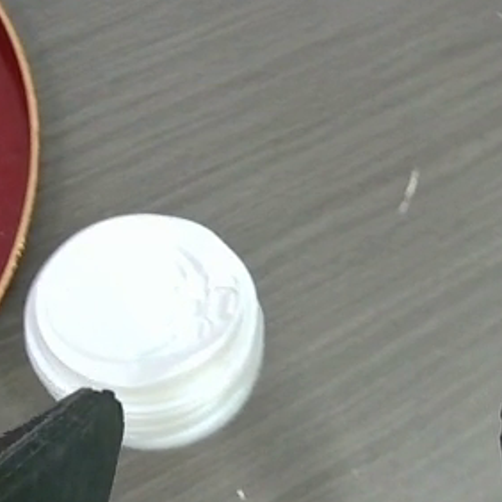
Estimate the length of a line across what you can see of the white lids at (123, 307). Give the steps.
Physical span ≈ 9.5 cm
Edge pixels: (50, 257), (249, 394)
Apparent span = √((249 - 50)² + (394 - 257)²) = 242 px
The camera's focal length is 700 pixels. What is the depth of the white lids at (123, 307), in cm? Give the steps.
Distance from the camera = focal length · physical span / apparent span = 700 · 9.5 / 242 = 27.5 cm
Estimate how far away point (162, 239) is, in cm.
27.9
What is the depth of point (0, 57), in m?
0.315
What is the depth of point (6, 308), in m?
0.304
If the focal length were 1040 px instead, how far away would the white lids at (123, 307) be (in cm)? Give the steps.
Distance from the camera = focal length · physical span / apparent span = 1040 · 9.5 / 242 = 40.8 cm
